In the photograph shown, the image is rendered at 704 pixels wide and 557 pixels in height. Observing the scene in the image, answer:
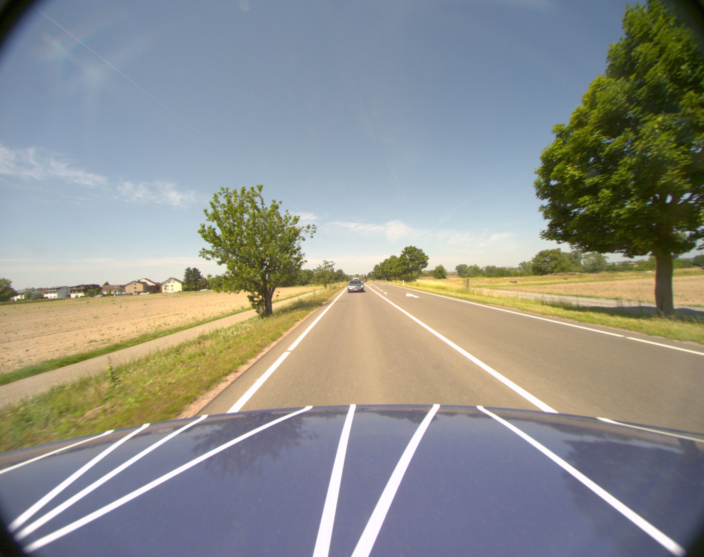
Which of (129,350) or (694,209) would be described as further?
(129,350)

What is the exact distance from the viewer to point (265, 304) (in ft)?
50.7

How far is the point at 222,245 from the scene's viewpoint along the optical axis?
12.9 m

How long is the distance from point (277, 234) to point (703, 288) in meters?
35.6

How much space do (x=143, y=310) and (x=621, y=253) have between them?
4167 cm

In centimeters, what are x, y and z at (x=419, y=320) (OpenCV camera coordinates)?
(251, 149, 935)

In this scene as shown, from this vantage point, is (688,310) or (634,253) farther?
(688,310)

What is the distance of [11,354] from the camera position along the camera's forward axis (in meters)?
12.1

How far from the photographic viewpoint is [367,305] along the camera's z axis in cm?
1517

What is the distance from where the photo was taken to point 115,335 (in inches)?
624

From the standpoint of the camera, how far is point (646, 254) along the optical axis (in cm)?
701

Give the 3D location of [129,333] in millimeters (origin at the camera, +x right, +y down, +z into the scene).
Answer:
(-14590, 3411, 16118)

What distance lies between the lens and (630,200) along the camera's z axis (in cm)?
761

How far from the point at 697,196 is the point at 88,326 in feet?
113

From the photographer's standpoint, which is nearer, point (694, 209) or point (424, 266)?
point (694, 209)

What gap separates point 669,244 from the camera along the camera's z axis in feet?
23.2

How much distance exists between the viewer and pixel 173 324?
18970mm

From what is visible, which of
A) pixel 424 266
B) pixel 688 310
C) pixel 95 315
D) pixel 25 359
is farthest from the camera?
pixel 424 266

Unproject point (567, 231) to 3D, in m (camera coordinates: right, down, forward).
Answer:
(7.99, -1.86, 9.24)

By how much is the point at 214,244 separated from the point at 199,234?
44.6 inches

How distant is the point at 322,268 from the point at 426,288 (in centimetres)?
2232

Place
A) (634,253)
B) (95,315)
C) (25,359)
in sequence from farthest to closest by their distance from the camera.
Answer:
(95,315), (25,359), (634,253)

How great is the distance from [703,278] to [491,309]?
141ft
